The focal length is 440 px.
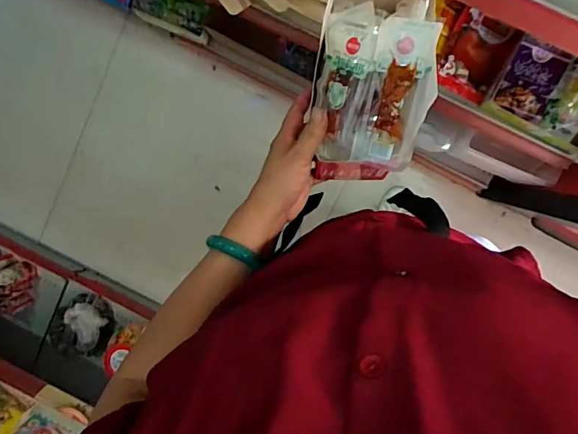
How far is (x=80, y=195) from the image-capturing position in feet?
4.705

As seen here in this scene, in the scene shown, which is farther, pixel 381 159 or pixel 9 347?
pixel 9 347

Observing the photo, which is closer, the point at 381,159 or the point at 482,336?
the point at 482,336

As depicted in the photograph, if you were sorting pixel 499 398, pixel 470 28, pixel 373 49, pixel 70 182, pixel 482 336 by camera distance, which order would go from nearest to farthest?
pixel 499 398 → pixel 482 336 → pixel 373 49 → pixel 470 28 → pixel 70 182

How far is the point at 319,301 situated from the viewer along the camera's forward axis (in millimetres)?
268

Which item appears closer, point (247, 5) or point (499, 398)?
point (499, 398)

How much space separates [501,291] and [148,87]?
4.570 feet

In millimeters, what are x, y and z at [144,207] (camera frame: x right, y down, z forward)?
(-506, -35, 1532)

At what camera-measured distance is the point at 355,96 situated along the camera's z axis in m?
0.413

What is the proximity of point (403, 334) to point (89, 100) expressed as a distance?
4.632 ft

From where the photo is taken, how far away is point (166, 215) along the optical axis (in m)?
1.559

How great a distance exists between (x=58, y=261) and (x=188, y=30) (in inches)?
31.53

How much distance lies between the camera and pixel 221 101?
4.820 feet

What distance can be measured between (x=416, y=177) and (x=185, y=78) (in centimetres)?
79.7

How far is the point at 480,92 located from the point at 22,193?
1.412 m

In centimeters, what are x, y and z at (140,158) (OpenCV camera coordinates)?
(-50.8, -19.9, 149.2)

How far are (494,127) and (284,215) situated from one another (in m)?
0.557

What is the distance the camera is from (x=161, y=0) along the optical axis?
1106 millimetres

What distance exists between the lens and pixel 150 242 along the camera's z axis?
5.053 feet

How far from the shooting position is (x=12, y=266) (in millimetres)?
1258

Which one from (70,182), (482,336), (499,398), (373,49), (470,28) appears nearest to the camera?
(499,398)

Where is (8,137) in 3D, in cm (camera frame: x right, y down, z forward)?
(-91.5, -26.0, 142.5)

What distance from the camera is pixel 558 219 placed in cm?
101.5
